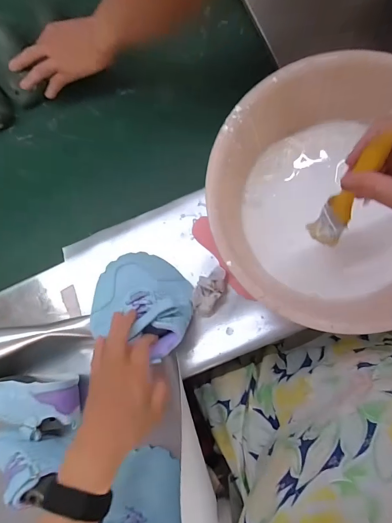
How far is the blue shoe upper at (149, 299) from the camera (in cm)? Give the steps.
Opposite edges: (96, 284), (190, 322)
Actual size ≈ 14.4 cm
Apparent size = √((190 - 96)² + (322 - 284)²) = 101 px
Focal length ≈ 330 px
Distance from the camera = focal length · actual size / apparent size = 330 · 14.4 / 101 = 47.0 cm
